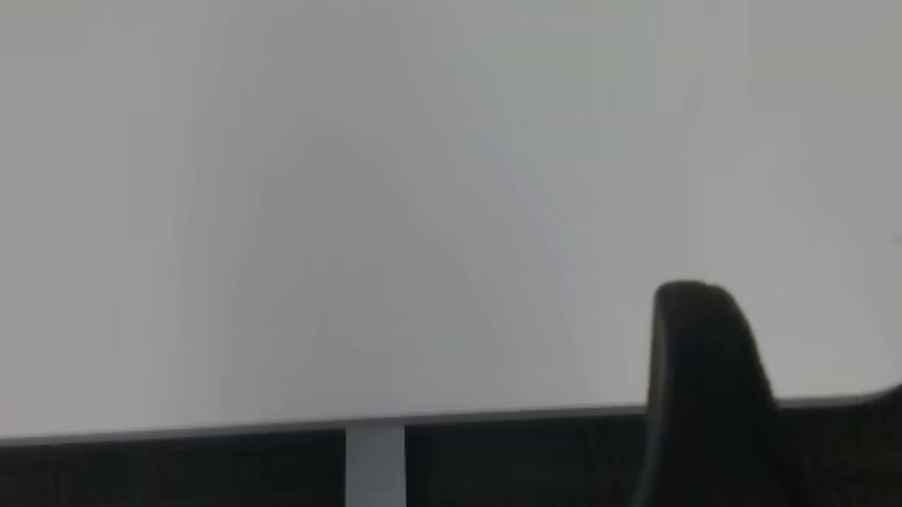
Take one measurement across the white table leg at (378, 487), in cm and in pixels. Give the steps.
True size ≈ 6.3 cm
Edge pixels: (346, 487), (405, 487)
Size in the image = 405 - 346 = 59 px
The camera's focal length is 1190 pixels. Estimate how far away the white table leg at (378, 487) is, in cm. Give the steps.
Depth = focal length * true size / size in the image = 1190 * 6.3 / 59 = 127.1 cm
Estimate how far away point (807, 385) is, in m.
0.480
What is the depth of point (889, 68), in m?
0.541
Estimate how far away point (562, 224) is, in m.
0.515
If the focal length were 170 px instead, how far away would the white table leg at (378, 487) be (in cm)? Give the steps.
Depth = focal length * true size / size in the image = 170 * 6.3 / 59 = 18.2 cm
